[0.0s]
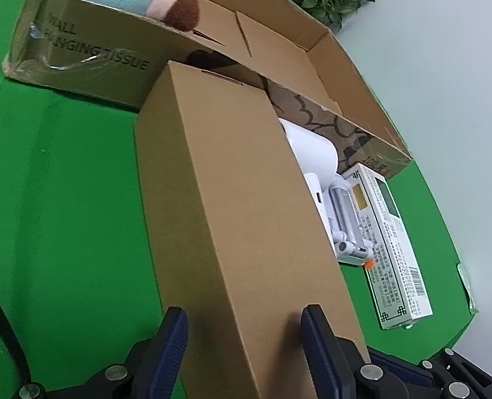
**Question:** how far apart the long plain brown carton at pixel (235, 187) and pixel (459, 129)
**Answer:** around 80.8 centimetres

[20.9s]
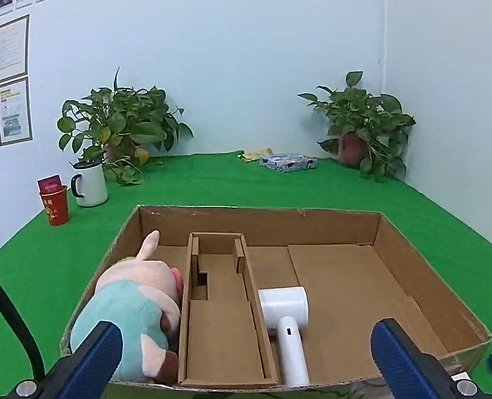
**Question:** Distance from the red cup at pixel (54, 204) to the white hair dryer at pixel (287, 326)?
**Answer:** around 59.3 centimetres

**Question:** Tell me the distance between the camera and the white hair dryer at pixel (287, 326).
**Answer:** around 30.7 centimetres

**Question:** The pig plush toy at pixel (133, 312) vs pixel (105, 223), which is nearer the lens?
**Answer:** the pig plush toy at pixel (133, 312)

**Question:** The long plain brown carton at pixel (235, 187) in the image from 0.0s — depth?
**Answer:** around 14.9 centimetres

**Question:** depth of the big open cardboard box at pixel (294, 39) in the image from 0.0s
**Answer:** around 54.8 centimetres

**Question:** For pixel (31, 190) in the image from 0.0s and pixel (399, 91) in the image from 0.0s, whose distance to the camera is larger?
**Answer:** pixel (399, 91) in the image from 0.0s

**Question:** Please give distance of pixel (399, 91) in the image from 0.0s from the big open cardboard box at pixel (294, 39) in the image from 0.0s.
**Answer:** around 48.3 centimetres

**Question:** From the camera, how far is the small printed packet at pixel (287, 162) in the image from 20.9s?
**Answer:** around 109.5 centimetres

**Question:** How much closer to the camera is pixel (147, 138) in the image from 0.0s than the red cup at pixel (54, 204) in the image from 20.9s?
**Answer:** 42.9 centimetres

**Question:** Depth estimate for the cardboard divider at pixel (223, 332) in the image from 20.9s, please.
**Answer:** around 28.6 centimetres

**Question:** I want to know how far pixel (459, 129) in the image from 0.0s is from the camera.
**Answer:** around 67.4 centimetres

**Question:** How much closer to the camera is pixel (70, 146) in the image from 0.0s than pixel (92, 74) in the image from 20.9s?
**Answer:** 96.3 centimetres

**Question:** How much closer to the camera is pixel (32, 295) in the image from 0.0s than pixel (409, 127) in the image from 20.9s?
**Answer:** 94.5 centimetres

